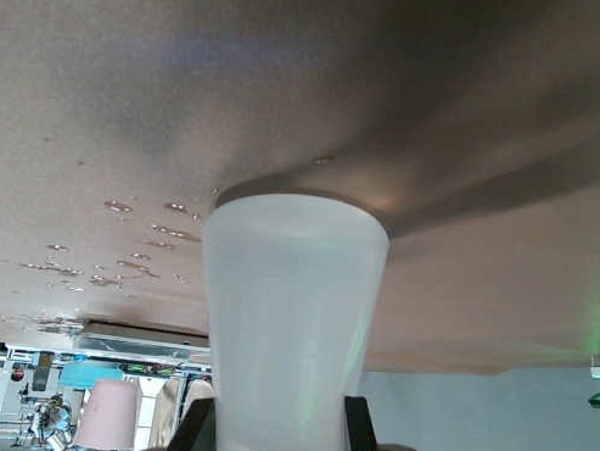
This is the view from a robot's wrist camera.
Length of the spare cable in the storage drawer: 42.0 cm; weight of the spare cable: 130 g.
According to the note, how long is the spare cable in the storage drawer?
42.0 cm
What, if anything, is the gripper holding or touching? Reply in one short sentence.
It appears to be holding a pale, translucent, cup-like container.
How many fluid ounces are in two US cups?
16 fluid ounces
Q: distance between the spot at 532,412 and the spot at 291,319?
It's about 1.475 m.
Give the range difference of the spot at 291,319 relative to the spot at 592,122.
Something like 0.034 m.
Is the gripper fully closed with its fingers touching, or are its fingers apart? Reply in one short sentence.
The gripper's fingers are apart, on either side of an object.
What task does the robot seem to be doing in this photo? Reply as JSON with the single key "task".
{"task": "handling a cup-like container at a tabletop"}
